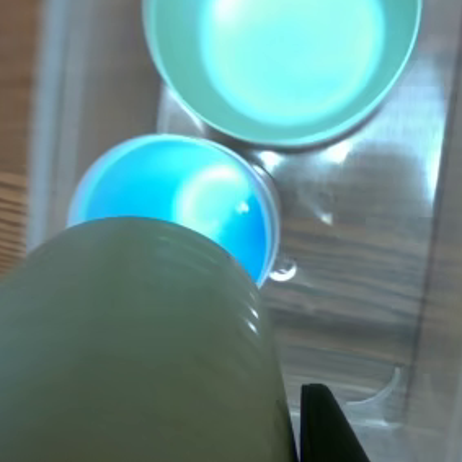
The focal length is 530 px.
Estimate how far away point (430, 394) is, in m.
0.293
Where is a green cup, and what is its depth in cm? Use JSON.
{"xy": [281, 8], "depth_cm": 27.4}
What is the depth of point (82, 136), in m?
0.312
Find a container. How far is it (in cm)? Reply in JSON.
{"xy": [382, 291], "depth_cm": 29.3}
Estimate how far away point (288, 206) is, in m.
0.297
